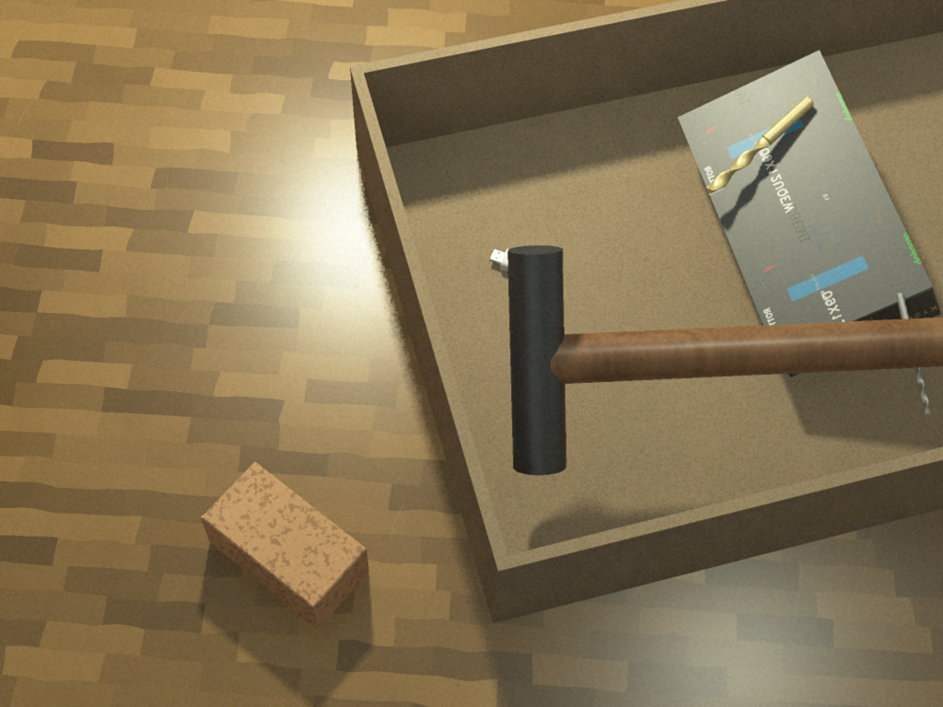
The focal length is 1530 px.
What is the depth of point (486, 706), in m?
0.741
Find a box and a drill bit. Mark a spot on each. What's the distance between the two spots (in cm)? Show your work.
Box: at (286, 545), depth ≈ 74.2 cm
Drill bit: at (763, 142), depth ≈ 82.7 cm
Gap across the image ≈ 32.4 cm
Depth gap = 82.7 - 74.2 = 8.5 cm
Distance = sqrt(gap across the image^2 + depth gap^2) = sqrt(32.4^2 + 8.5^2) = 33.5 cm
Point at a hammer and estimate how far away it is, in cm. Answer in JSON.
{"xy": [667, 353], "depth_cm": 74.0}
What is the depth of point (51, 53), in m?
0.926
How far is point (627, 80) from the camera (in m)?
0.900
